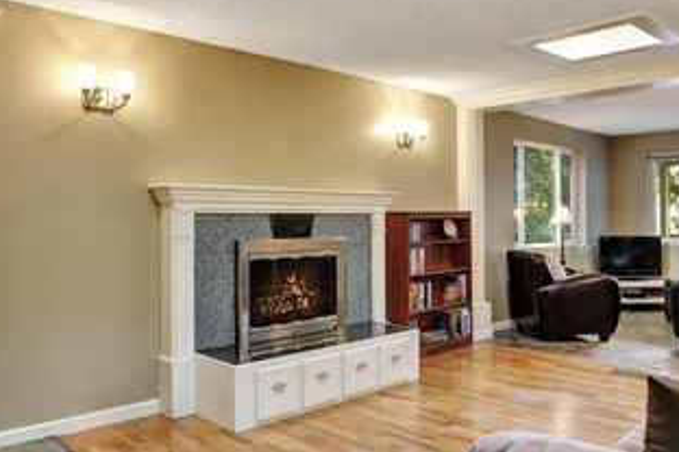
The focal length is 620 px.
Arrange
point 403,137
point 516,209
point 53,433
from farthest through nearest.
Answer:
point 516,209 > point 403,137 > point 53,433

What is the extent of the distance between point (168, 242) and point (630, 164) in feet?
24.0

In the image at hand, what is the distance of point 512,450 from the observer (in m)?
1.45

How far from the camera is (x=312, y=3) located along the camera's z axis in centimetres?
323

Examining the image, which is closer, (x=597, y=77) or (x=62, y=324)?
(x=62, y=324)

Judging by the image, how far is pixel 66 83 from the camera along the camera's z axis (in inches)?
132

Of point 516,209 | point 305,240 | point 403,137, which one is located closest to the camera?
point 305,240

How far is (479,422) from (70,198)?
8.52 ft

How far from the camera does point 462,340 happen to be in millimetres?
5587

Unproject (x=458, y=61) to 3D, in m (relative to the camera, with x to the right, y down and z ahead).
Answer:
(0.86, -1.19, 4.48)

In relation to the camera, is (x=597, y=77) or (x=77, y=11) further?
(x=597, y=77)

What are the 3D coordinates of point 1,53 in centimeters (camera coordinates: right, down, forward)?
(-174, -89, 314)

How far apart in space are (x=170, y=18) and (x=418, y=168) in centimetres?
276

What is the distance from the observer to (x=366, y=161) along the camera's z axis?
5.05m

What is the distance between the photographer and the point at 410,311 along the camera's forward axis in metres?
5.14

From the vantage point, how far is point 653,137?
857cm

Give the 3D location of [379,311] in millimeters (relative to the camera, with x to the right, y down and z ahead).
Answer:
(313, 669, 4895)

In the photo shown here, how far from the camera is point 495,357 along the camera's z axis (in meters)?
5.19

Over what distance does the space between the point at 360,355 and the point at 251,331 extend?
72 cm

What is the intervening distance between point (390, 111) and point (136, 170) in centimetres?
237

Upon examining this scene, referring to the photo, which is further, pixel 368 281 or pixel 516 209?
pixel 516 209

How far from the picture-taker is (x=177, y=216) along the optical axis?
3.66 m

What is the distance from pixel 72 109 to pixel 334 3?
5.05 feet
